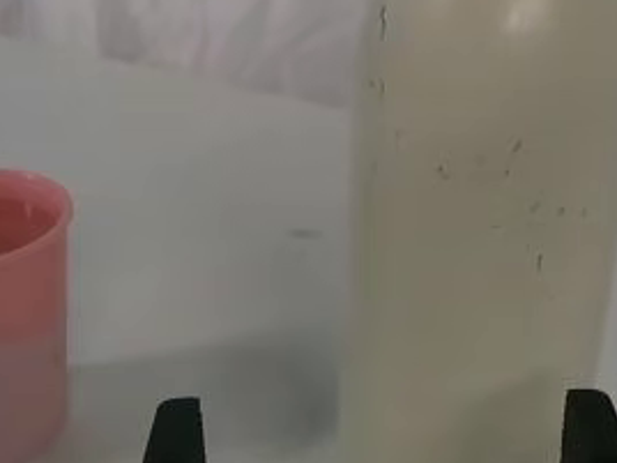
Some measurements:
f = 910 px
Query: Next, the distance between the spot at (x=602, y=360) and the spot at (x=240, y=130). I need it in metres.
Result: I'd say 0.289 m.
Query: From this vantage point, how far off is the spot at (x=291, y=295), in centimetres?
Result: Approximately 41.1 cm.
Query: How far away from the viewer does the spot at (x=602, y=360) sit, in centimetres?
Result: I'd estimate 37.1 cm.
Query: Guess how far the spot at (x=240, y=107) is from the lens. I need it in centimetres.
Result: 61.7 cm or so.
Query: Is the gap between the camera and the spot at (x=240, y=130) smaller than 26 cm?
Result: no
